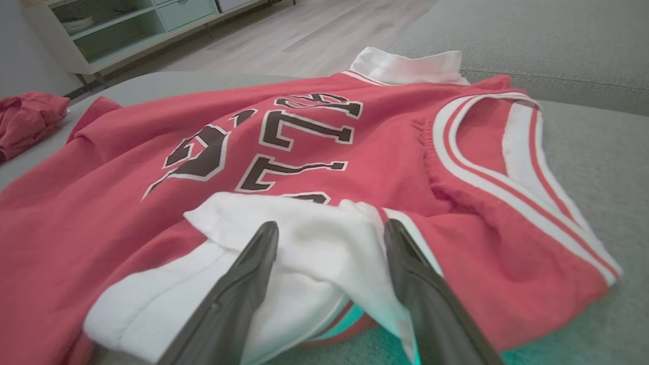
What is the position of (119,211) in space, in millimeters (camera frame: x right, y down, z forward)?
(-127, 18, 162)

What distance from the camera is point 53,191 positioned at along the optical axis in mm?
197

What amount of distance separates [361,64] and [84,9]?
2.10m

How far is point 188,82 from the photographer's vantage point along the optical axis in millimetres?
379

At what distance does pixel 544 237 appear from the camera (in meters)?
0.09

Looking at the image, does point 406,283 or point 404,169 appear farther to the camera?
point 404,169

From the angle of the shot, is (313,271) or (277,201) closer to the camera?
(313,271)

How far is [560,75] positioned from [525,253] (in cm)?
34.5

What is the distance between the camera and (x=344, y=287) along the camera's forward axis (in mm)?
86

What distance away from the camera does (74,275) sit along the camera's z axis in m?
0.12

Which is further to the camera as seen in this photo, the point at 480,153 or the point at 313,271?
the point at 480,153

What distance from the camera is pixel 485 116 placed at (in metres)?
0.18

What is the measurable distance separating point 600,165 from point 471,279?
12.6 cm

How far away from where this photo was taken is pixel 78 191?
187mm

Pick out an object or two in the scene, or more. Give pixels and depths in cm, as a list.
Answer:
- jersey (360, 148): 17.4 cm

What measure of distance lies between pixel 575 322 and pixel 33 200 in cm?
32.8

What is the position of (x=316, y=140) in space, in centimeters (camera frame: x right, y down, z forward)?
(-0.5, -2.7, 17.4)

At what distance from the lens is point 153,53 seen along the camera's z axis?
79.95 inches
